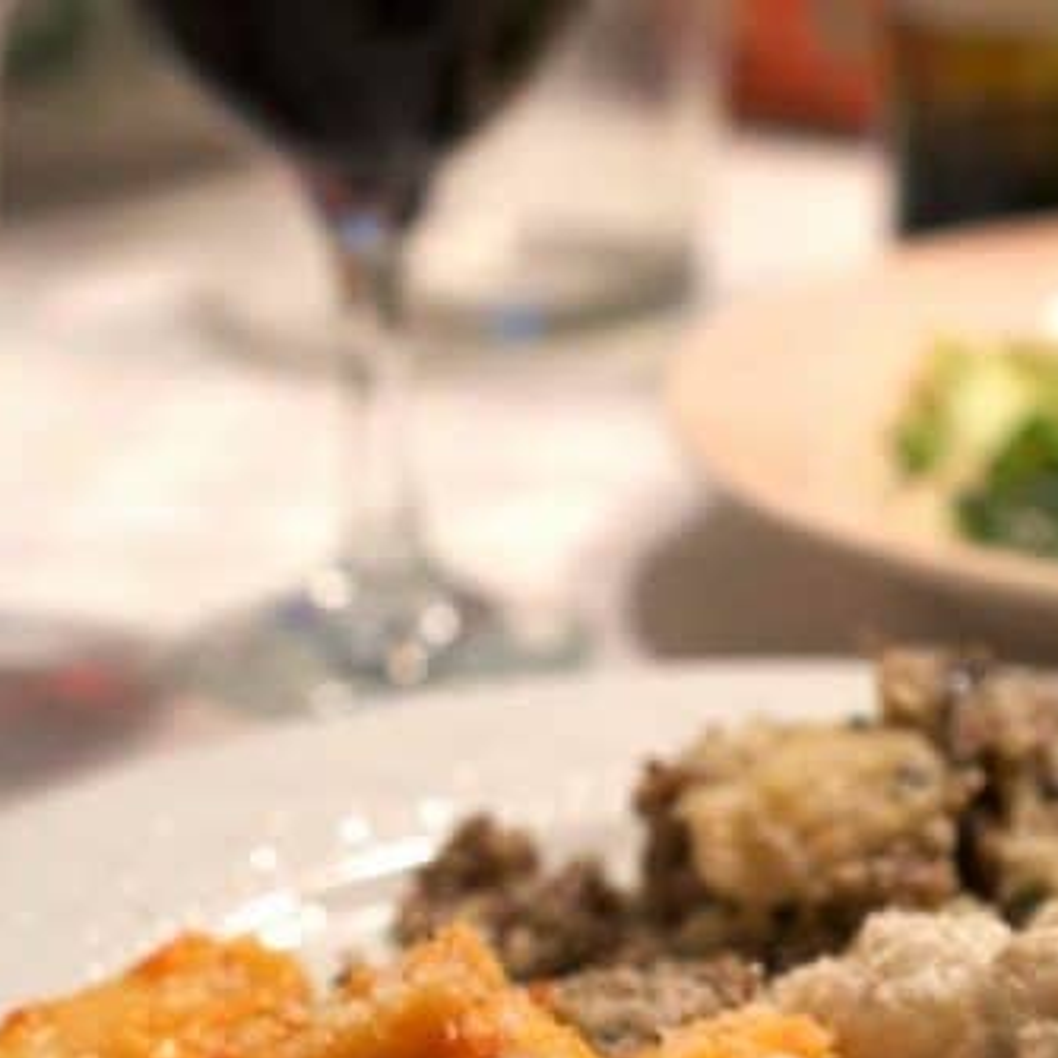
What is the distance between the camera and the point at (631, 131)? 104.7 cm.
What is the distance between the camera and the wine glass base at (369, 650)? 82.4 cm.
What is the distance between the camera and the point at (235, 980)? 64.5 cm.
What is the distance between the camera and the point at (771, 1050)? 62.5 cm.
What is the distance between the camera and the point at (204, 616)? 85.0 cm.
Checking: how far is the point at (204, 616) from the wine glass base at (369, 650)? 4.3 cm.
